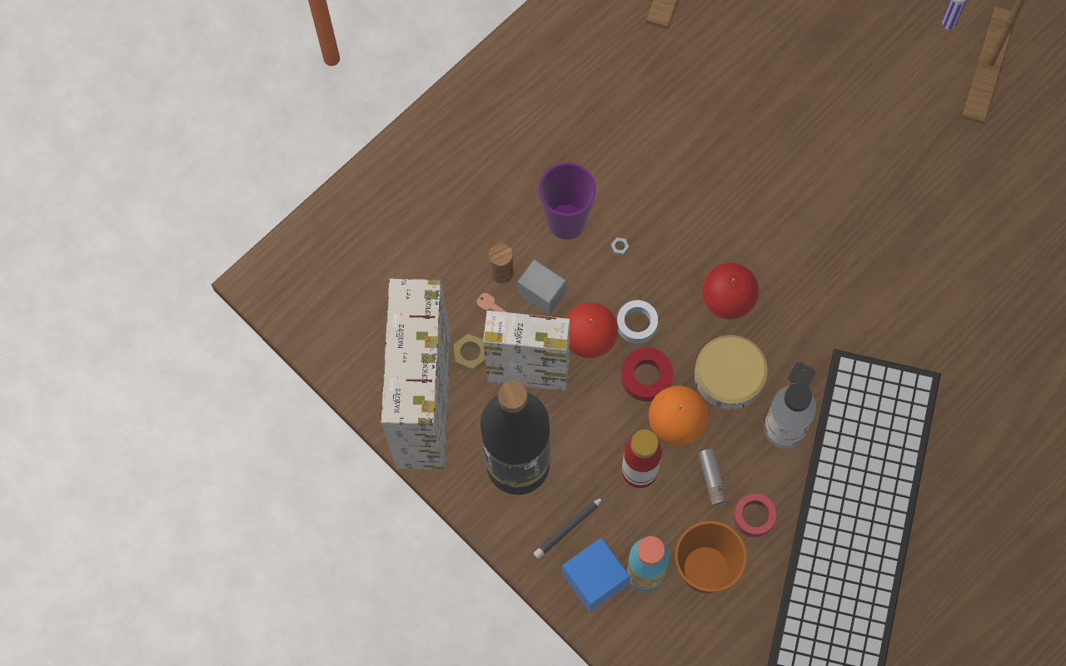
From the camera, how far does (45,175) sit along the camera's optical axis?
3.285m

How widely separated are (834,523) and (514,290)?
47.6 centimetres

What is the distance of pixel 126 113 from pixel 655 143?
47.40 inches

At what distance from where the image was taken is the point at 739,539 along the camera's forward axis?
2.231m

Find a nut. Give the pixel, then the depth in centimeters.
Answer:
[465, 344], 237.1 centimeters

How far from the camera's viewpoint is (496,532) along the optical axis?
7.599ft

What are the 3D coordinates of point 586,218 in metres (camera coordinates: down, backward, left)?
(-0.138, -2.378, -0.065)

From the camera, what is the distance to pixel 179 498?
311.6 cm

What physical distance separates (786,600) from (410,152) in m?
0.722

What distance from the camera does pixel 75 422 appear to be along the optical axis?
124.23 inches

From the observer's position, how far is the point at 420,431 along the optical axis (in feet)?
7.121

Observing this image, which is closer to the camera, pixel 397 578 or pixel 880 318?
pixel 880 318

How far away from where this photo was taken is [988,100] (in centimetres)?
246.3

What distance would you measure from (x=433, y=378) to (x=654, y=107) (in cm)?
53.4

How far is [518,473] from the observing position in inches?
87.62

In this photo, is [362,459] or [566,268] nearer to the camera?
[566,268]

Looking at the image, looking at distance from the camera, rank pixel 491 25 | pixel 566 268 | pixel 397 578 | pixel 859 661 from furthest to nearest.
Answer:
pixel 491 25 → pixel 397 578 → pixel 566 268 → pixel 859 661

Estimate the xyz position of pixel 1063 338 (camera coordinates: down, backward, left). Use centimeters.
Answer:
(0.7, -238.0, -64.2)

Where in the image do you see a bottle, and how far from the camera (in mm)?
(647, 564), 2171 mm
